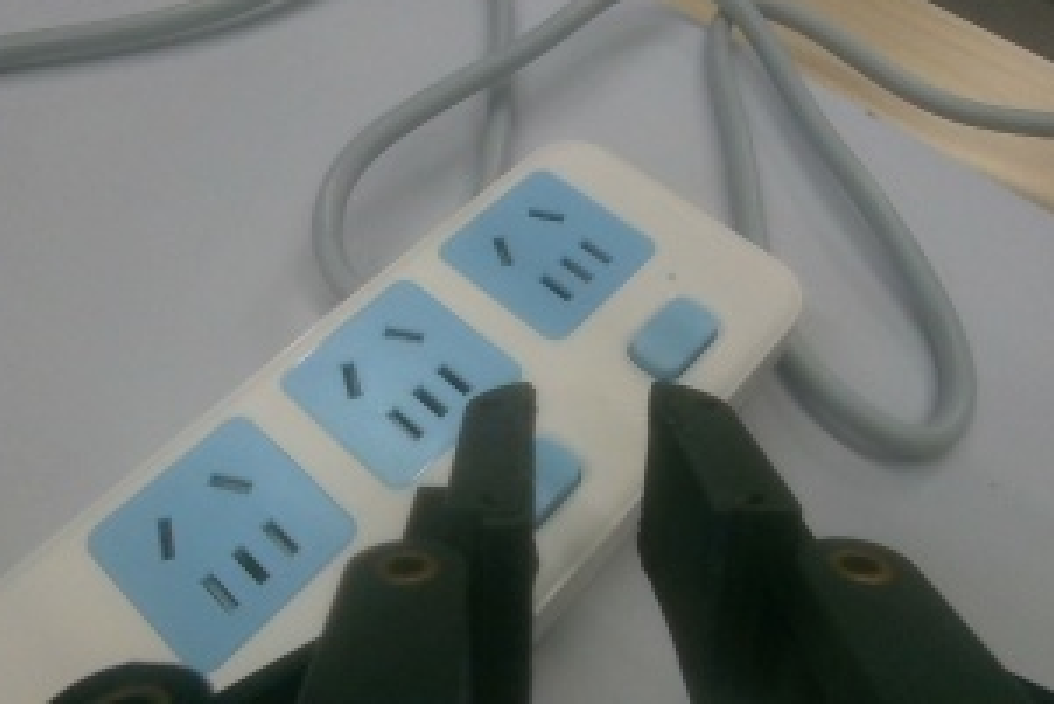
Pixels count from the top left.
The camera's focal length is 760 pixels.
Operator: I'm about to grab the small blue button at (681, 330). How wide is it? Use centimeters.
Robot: 1.2cm
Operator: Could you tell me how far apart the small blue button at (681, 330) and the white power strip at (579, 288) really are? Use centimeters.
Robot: 2.2cm
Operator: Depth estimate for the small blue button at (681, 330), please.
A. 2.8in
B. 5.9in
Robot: B
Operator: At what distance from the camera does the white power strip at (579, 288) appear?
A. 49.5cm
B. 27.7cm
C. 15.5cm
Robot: C
